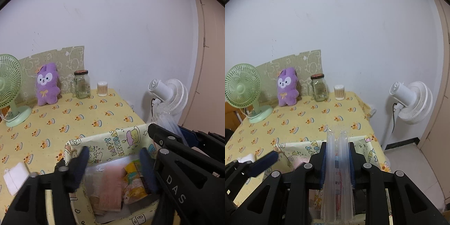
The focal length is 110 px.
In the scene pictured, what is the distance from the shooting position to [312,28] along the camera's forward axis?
455 millimetres

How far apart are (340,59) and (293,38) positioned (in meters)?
0.316

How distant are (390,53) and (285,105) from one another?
73.7 centimetres

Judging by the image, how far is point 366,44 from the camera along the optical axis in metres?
0.526

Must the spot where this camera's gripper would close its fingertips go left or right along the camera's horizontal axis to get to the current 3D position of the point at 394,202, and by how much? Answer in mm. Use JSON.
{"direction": "right", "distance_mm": 39}

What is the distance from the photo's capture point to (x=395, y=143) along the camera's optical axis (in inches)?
41.28

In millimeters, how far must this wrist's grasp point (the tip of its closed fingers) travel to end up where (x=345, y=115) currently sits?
317

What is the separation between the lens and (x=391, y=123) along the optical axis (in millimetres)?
673

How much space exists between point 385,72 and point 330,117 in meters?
0.484

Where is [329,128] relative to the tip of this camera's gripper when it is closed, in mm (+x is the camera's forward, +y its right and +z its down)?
(250, -29, 13)

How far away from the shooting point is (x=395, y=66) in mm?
598

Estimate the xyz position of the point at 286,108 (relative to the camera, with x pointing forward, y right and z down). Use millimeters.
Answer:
(552, -289, -28)

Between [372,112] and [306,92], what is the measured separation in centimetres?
48.6

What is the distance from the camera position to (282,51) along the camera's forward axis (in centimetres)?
50.2

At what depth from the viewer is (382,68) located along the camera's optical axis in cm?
60.9

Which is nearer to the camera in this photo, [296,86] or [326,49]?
[326,49]

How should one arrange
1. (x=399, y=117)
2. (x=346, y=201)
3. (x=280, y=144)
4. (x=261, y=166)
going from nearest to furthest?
(x=346, y=201) < (x=261, y=166) < (x=280, y=144) < (x=399, y=117)

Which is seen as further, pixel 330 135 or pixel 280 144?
pixel 280 144

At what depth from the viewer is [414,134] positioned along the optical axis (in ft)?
3.271

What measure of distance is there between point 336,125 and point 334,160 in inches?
11.86

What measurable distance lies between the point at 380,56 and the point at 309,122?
0.569 m

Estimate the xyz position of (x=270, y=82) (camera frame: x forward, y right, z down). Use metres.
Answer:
(0.590, -0.443, -0.206)

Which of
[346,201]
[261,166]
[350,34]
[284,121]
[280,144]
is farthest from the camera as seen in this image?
[350,34]

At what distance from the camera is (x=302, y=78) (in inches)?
24.03

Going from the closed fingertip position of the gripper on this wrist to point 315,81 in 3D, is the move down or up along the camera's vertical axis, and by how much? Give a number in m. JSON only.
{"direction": "up", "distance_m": 0.203}

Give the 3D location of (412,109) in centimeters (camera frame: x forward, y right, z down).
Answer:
(50.5, 43.3, -2.4)

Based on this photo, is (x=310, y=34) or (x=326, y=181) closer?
(x=326, y=181)
